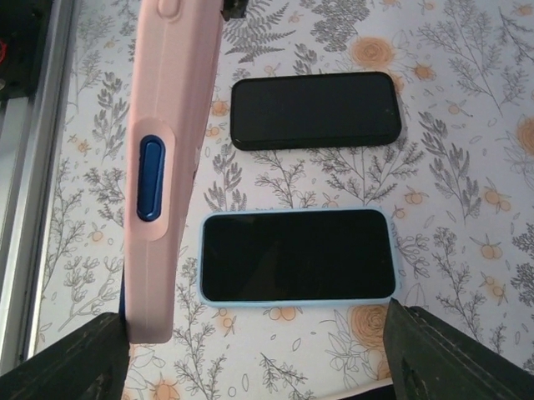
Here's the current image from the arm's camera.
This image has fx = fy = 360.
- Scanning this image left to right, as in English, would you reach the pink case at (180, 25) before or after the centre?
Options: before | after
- before
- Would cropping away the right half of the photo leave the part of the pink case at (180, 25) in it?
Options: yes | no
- yes
